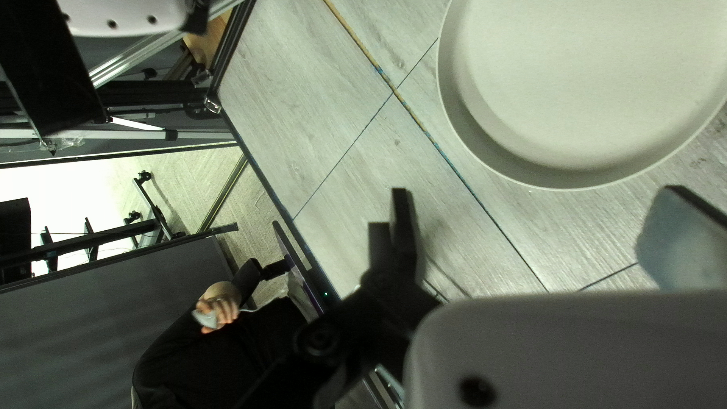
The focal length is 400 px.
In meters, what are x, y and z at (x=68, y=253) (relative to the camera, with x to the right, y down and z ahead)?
(-1.908, 0.335, 2.700)

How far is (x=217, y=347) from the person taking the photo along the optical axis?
1064 millimetres

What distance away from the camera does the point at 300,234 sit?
0.707 metres

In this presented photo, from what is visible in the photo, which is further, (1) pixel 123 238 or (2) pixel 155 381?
(1) pixel 123 238

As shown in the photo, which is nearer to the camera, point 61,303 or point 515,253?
point 515,253

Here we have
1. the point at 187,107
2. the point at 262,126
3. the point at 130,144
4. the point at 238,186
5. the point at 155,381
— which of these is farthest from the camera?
the point at 238,186

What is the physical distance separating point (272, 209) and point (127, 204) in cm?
194.2

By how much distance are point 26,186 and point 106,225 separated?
0.627 meters

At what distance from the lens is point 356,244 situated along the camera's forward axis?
621mm

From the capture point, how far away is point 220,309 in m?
0.967

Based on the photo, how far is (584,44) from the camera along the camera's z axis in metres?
0.368

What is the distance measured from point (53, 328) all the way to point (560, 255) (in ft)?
7.314

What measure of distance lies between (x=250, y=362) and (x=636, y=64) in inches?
41.58

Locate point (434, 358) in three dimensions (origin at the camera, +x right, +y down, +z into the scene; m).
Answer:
(0.014, 0.028, 0.075)

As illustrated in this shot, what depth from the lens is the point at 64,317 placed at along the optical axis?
75.75 inches

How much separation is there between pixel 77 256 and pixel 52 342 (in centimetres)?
107.8

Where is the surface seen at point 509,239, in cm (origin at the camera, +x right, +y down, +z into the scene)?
(16.9, 4.1, 45.9)

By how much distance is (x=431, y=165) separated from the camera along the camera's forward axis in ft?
1.655

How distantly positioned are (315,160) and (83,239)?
2640 mm

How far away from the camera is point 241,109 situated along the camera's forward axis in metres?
0.740

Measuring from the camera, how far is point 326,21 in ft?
1.857

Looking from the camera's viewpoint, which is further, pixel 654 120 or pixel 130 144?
pixel 130 144

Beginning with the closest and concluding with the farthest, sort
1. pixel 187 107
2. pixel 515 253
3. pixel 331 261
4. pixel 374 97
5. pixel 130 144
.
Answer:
pixel 515 253 < pixel 374 97 < pixel 331 261 < pixel 187 107 < pixel 130 144
